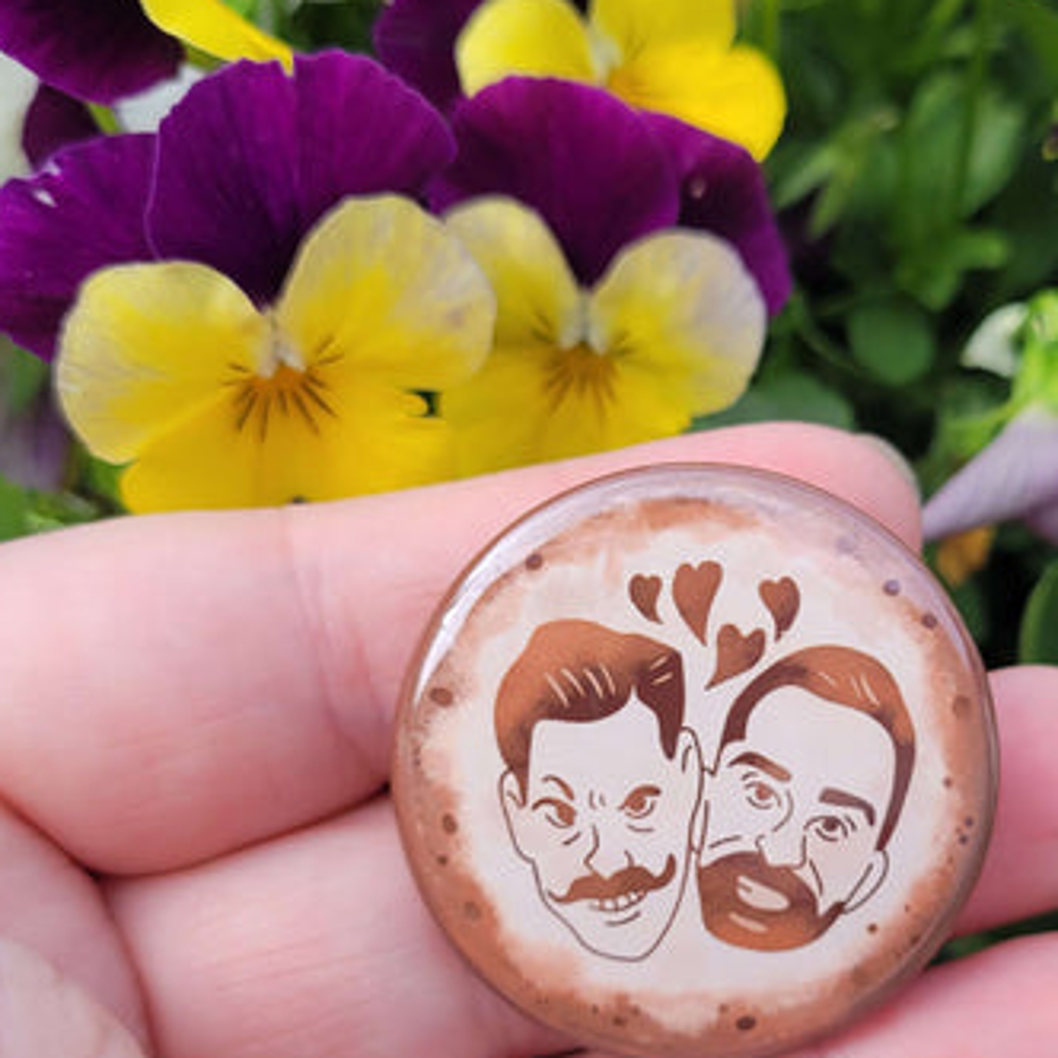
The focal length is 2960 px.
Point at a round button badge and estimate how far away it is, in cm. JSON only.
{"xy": [693, 766], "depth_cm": 22.9}
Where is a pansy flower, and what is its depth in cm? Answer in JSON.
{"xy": [250, 291], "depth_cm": 22.6}
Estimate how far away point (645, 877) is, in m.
0.230
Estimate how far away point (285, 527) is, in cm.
23.9
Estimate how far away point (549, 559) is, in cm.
23.0
